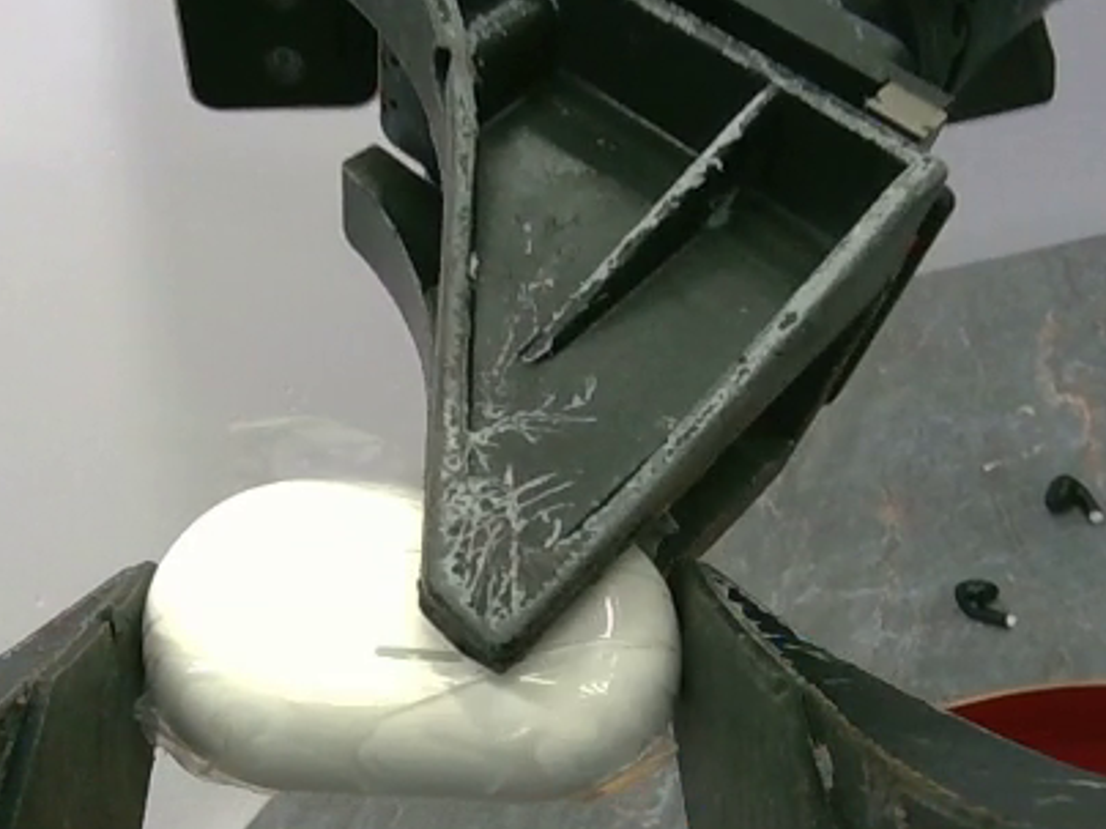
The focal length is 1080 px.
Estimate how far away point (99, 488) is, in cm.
70.4
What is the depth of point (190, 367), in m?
0.748
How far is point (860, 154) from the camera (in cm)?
13.3
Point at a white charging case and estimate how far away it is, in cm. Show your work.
Position in the image: (370, 674)
Endpoints: (145, 630), (676, 650)
Span in the image = √((676 − 145)² + (650 − 630)²) = 531 px
Actual span ≈ 6.3 cm
Distance = focal length × actual span ÷ span in the image = 1080 × 6.3 ÷ 531 = 12.8 cm
